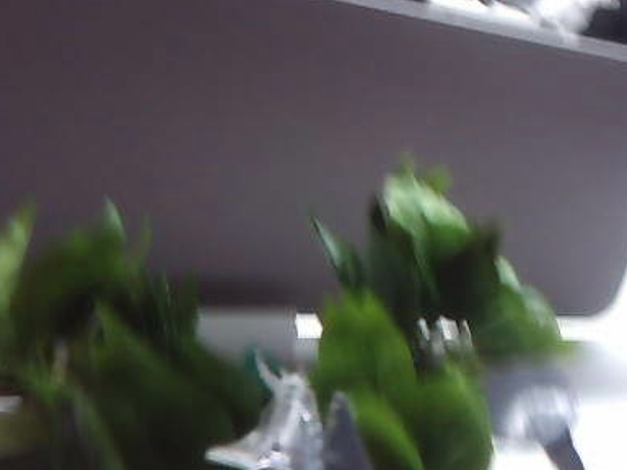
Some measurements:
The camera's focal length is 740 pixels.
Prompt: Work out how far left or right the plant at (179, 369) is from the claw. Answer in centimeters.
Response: 7.9 centimeters to the left

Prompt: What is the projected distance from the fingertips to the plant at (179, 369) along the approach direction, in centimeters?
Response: 15.5 centimeters

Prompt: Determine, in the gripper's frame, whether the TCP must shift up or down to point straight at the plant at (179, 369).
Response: down

